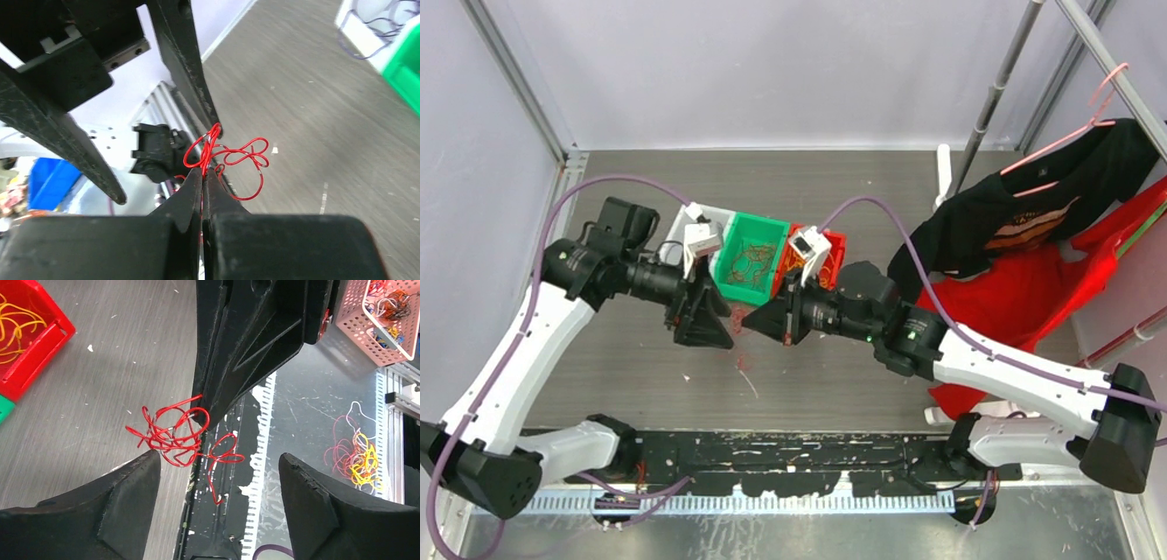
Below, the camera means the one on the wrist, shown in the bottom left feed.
end effector advance needed to reach the red bin at (x=30, y=352): 173 mm.
sideways alignment to the red bin at (x=30, y=352): Left 221 mm.
